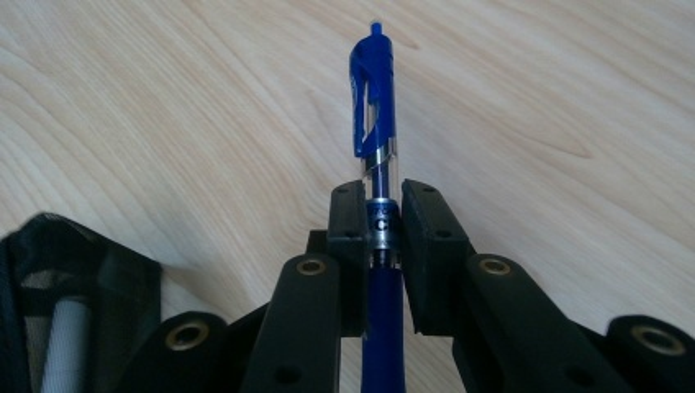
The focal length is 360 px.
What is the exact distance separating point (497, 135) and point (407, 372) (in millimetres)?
111

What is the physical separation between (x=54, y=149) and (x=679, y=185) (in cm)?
29.9

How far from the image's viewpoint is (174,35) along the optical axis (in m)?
0.208

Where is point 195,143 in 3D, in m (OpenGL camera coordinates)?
(-0.077, 0.027, -0.180)

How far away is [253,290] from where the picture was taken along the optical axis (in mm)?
151

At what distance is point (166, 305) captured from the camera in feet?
0.500

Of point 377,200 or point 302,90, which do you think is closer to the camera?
point 377,200

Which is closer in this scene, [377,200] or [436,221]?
[436,221]

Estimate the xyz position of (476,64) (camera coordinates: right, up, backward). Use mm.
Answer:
(66, 67, -181)

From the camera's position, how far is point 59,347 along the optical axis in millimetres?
92

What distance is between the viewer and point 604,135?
0.161 meters

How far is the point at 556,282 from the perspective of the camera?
141 millimetres

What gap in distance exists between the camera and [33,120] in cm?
19.5

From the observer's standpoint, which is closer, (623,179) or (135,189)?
(623,179)

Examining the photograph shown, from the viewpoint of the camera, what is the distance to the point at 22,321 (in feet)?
0.291

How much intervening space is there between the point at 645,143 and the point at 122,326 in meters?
0.219

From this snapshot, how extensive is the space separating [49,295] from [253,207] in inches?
3.21

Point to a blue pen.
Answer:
[374,107]
